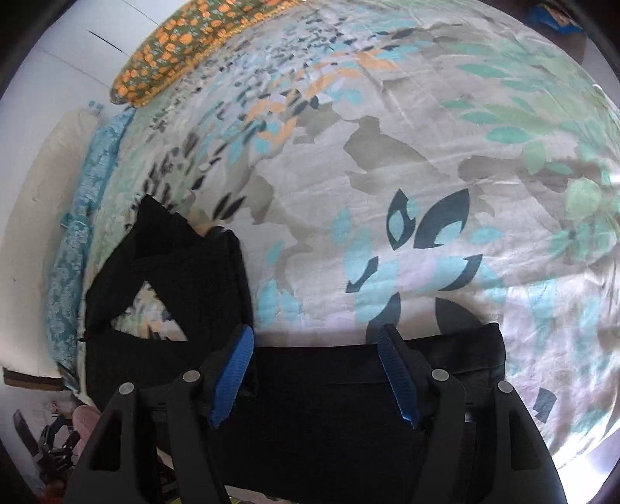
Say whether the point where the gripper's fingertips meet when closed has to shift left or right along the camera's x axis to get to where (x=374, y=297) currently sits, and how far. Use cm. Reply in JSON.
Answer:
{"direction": "right", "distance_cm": 4.0}

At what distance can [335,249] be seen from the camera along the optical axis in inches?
7.10

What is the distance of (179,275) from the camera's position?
0.720 feet

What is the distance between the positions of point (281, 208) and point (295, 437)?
198 millimetres

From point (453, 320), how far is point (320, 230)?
0.12m

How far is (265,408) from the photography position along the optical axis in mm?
165

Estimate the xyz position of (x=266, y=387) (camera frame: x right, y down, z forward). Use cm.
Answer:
(-3.8, 9.6, 17.0)

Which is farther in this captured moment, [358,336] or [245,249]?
[245,249]

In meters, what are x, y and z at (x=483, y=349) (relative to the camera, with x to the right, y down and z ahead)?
(0.100, 0.048, 0.108)

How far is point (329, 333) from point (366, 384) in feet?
0.15

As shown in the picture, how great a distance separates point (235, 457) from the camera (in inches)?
6.42

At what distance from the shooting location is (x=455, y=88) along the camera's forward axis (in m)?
0.16

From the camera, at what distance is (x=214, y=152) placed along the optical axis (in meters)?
0.30

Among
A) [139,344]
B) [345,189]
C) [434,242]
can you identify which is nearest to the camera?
[434,242]

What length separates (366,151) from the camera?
190mm

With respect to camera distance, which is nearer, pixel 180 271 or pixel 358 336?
pixel 358 336

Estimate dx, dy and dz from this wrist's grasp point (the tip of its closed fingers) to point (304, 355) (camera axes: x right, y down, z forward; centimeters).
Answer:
(-0.8, 2.8, 3.6)

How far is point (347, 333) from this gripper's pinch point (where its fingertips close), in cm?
4.0

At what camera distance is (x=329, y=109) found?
222mm

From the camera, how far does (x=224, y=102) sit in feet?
1.11

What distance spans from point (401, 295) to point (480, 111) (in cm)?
18.8

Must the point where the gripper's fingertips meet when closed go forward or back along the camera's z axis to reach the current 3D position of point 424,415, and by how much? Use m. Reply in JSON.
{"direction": "back", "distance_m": 0.076}

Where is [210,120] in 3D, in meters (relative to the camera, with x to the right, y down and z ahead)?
(-0.186, -0.263, 0.340)

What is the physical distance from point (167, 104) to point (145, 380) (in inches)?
33.75

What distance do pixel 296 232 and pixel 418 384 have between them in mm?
159

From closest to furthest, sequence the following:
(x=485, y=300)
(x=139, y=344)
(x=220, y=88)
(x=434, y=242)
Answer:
1. (x=485, y=300)
2. (x=434, y=242)
3. (x=139, y=344)
4. (x=220, y=88)

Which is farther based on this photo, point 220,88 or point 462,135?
point 220,88
